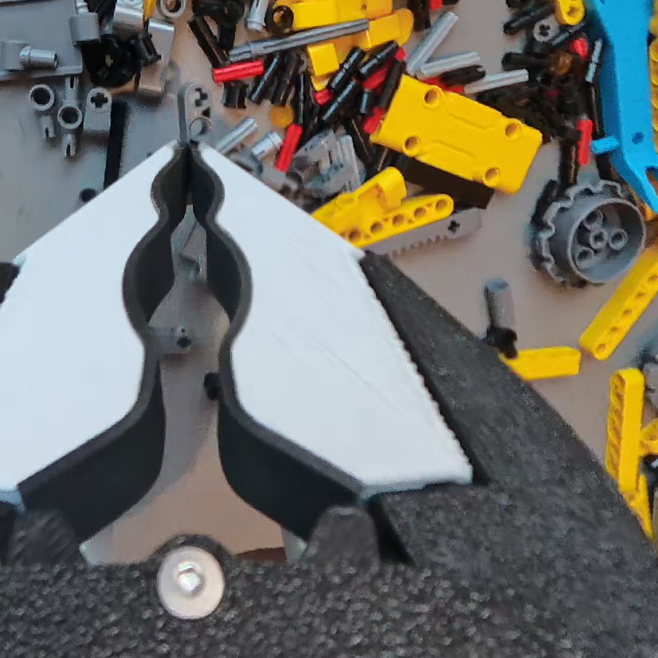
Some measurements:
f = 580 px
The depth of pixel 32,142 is 15.7 cm.
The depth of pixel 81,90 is 15.4 cm.
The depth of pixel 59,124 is 15.7 cm.
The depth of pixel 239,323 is 8.7 cm.
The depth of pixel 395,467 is 7.4 cm.
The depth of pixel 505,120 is 20.3 cm.
